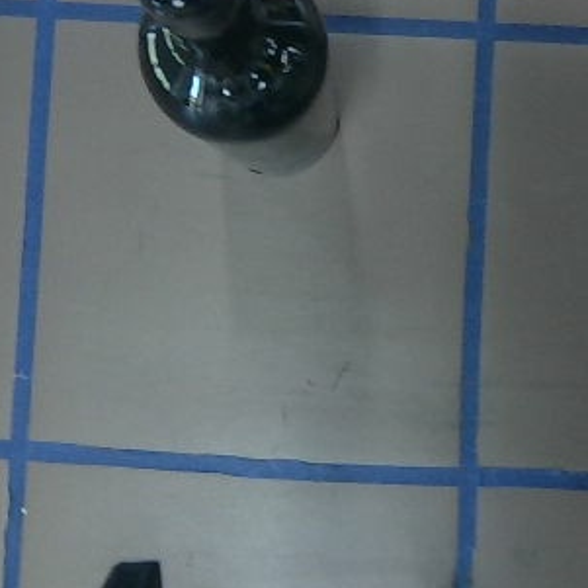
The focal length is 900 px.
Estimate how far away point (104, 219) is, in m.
0.487
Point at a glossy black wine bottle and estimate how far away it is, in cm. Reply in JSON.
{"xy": [233, 36], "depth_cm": 29.6}
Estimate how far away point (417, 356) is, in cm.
48.2
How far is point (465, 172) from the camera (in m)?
0.485
